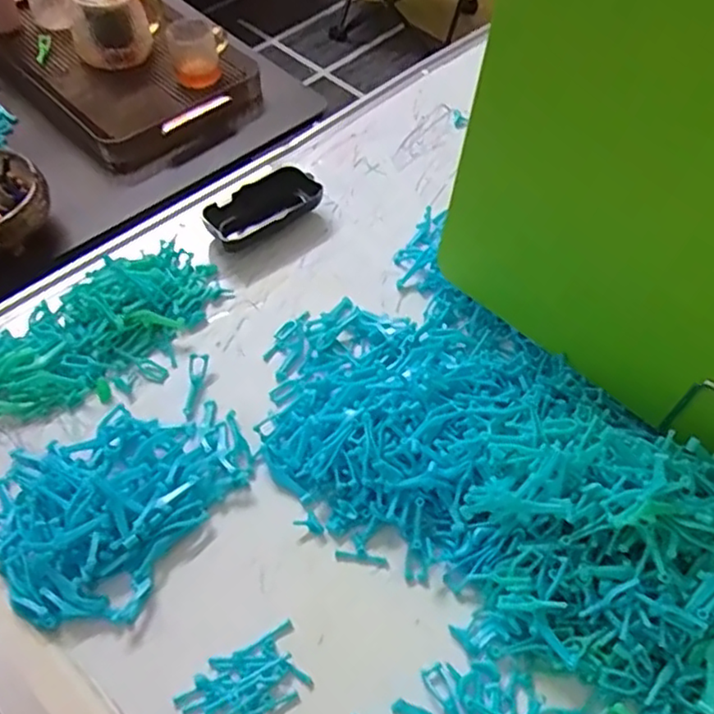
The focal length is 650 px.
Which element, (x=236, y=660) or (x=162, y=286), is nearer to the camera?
(x=236, y=660)

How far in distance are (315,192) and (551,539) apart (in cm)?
35.6

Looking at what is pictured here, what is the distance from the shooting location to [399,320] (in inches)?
20.81

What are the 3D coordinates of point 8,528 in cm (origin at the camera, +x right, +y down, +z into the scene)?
(-22.2, 10.9, 41.2)

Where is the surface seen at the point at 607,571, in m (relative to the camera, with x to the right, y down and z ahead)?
(0.145, 0.124, 0.376)

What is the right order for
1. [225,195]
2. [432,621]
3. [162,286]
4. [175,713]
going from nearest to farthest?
[175,713]
[432,621]
[162,286]
[225,195]

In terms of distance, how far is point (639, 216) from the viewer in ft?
1.774

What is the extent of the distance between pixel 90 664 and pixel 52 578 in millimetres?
55

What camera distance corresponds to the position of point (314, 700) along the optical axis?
1.219ft

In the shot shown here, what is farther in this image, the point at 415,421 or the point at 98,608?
the point at 415,421

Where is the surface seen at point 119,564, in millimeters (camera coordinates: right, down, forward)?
(-147, 128, 402)

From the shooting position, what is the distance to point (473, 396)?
1.531 feet

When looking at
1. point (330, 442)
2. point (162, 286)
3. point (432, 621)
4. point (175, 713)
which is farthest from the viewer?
point (162, 286)

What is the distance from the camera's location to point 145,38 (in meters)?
0.868

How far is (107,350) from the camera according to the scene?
1.636 ft

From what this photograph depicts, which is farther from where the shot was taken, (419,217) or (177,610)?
(419,217)

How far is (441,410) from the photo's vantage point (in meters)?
0.451

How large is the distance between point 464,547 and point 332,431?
0.117m

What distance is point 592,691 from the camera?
0.379m

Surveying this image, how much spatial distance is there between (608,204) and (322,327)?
0.253 m

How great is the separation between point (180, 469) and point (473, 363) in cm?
22.1

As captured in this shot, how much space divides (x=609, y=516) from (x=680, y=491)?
47 millimetres

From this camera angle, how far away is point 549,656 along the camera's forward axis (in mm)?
378
